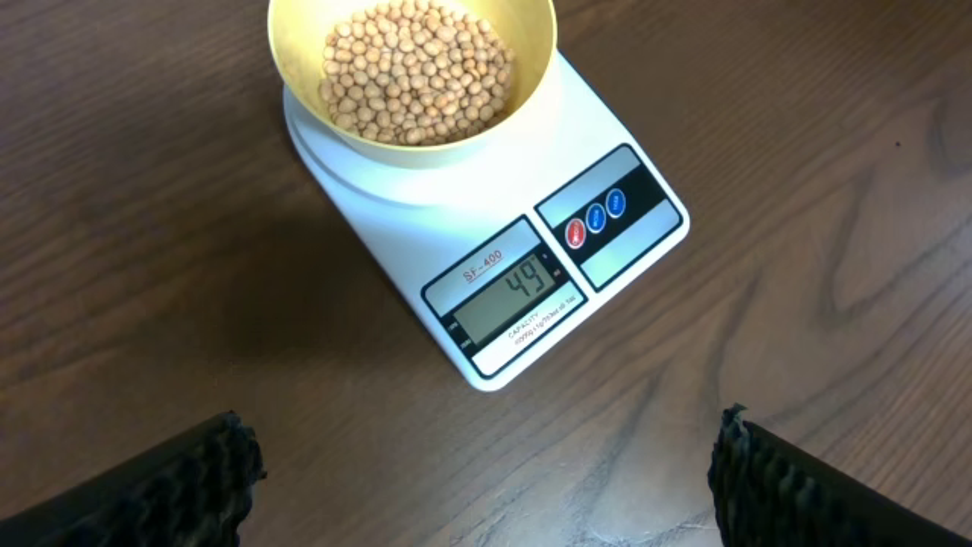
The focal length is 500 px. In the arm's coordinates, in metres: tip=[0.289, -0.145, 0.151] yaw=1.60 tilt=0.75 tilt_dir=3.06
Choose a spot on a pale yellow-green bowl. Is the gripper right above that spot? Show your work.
Pale yellow-green bowl: at (533, 40)
Spot straight below the gripper: (456, 430)
Gap right in the image ≈ 0.027 m
Gap up in the image ≈ 0.169 m
Image right, in the arm's axes = (cos(yaw), sin(yaw)) = (cos(1.60), sin(1.60)) = (-0.029, 1.000)
Image up, in the arm's axes = (-sin(yaw), cos(yaw)) = (-1.000, -0.029)
Move = gap right × image right + gap up × image up = 0.027 × (-0.029, 1.000) + 0.169 × (-1.000, -0.029) = (-0.170, 0.022) m
Target = tip + move = (0.289, -0.145) + (-0.170, 0.022) = (0.119, -0.123) m
Length of the move = √((-0.170)² + 0.022²) = 0.171 m
Lined up (within 0.02 m)? 0.171 ≥ 0.02, so no
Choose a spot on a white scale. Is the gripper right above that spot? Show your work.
White scale: at (602, 125)
Spot straight below the gripper: (456, 430)
Gap right in the image ≈ 0.074 m
Gap up in the image ≈ 0.161 m
Image right, in the arm's axes = (cos(yaw), sin(yaw)) = (cos(1.60), sin(1.60)) = (-0.029, 1.000)
Image up, in the arm's axes = (-sin(yaw), cos(yaw)) = (-1.000, -0.029)
Move = gap right × image right + gap up × image up = 0.074 × (-0.029, 1.000) + 0.161 × (-1.000, -0.029) = (-0.163, 0.069) m
Target = tip + move = (0.289, -0.145) + (-0.163, 0.069) = (0.126, -0.076) m
Length of the move = √((-0.163)² + 0.069²) = 0.177 m
Lined up (within 0.02 m)? 0.177 ≥ 0.02, so no
